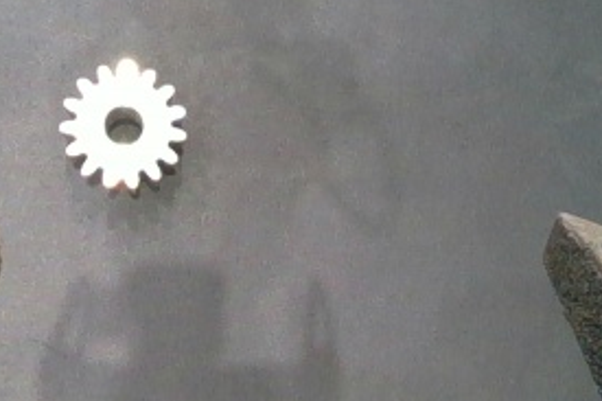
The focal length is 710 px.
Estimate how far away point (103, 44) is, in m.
0.31
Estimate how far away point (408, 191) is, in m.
0.33
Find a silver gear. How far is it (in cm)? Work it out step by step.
Position in the image: (121, 95)
Opposite edges: (73, 98), (179, 157)
Size in the image = √((179 - 73)² + (157 - 98)²) = 121 px
True size ≈ 4.9 cm
Distance = focal length × true size / size in the image = 710 × 4.9 / 121 = 28.8 cm
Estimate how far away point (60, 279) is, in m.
0.31
